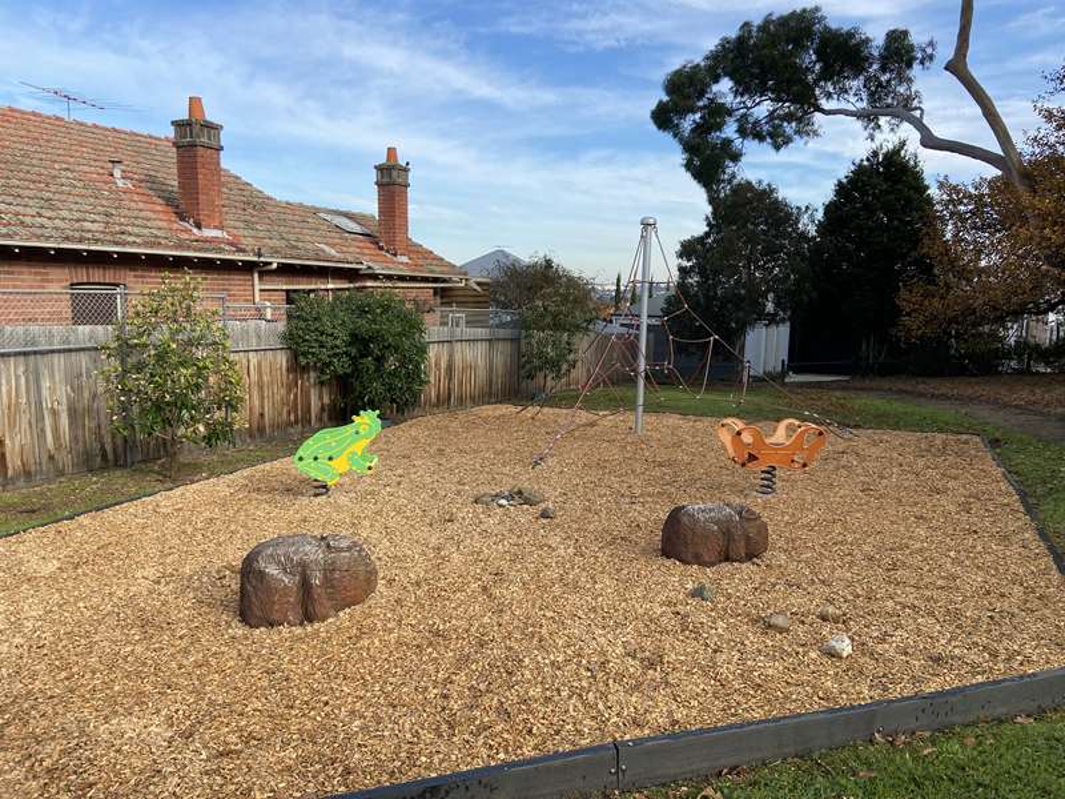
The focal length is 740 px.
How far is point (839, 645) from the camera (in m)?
4.27
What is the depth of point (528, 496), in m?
7.60
